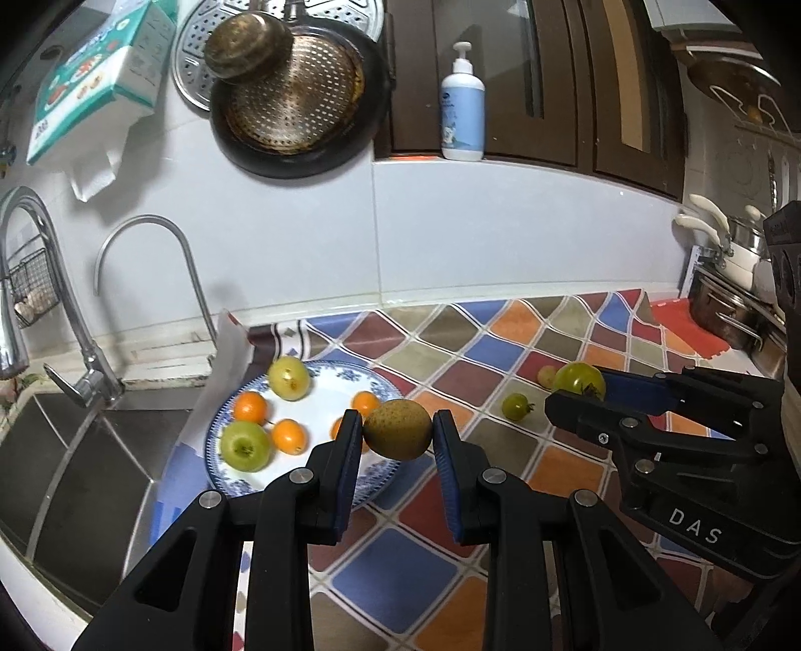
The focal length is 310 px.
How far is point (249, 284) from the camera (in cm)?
40.3
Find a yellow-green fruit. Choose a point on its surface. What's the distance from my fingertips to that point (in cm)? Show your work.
Where the fingertips would meet: pixel (396, 421), depth ~ 13.1 cm
Yellow-green fruit: pixel (288, 378), depth ~ 31.3 cm
Ahead = object depth - fingertip depth = 31.3 - 13.1 = 18.2 cm
Right of the fingertips ~ -11.6 cm
Down from the fingertips ~ 0.5 cm
Total distance = sqrt(ahead**2 + right**2 + down**2) = sqrt(18.2**2 + (-11.6)**2 + 0.5**2) = 21.6 cm
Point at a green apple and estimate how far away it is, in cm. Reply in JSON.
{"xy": [244, 444], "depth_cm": 23.7}
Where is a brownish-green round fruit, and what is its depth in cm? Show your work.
Position in the image: (397, 435)
Edges: (385, 457), (413, 401)
Size in the image = sqrt((413 - 385)**2 + (457 - 401)**2) = 63 px
Actual size ~ 2.4 cm
Distance from the camera = focal length * actual size / size in the image = 310 * 2.4 / 63 = 11.8 cm
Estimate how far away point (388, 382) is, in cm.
34.4
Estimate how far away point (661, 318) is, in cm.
46.0
